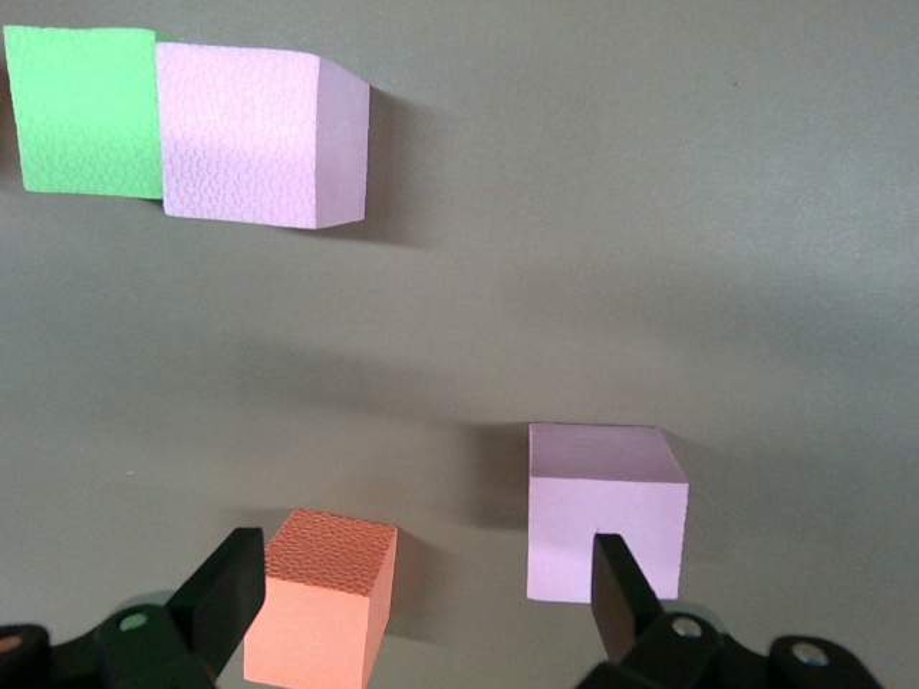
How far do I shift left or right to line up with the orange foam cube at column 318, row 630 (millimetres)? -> 58 millimetres to the left
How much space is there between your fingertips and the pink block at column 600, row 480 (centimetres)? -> Roughly 9.0 centimetres
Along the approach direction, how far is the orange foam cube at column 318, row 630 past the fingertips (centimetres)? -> Roughly 8.9 centimetres
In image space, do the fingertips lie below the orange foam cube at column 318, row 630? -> No
